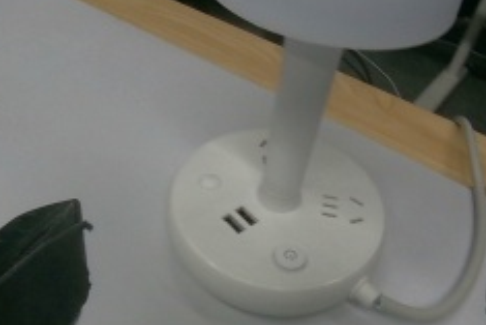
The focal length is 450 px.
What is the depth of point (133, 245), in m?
0.25
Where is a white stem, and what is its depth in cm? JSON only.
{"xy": [311, 65], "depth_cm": 17.1}
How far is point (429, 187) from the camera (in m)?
0.30
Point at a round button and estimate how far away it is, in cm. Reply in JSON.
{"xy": [288, 253], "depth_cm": 21.6}
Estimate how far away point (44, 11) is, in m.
0.41
